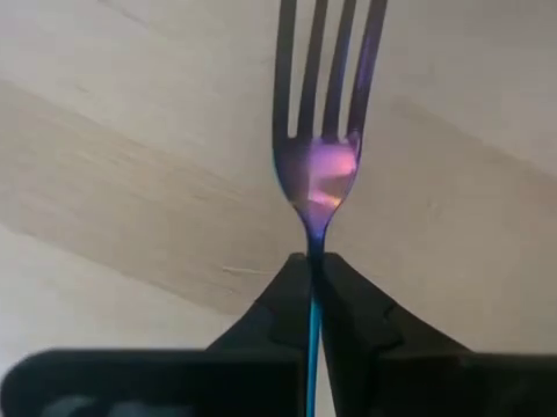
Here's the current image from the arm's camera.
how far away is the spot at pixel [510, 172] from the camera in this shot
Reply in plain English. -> That's 0.109 metres.
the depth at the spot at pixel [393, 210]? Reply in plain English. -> The spot at pixel [393, 210] sits about 0.114 metres away.
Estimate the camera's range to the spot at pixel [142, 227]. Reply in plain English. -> Maybe 0.120 metres.
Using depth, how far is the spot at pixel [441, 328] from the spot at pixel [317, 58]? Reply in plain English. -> 0.093 metres
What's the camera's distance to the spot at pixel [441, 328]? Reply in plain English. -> About 0.121 metres from the camera.
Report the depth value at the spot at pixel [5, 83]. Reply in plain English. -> 0.119 metres, roughly.
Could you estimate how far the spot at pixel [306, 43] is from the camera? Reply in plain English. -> It's roughly 0.109 metres from the lens.
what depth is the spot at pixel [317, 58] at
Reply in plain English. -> 0.110 metres, roughly.
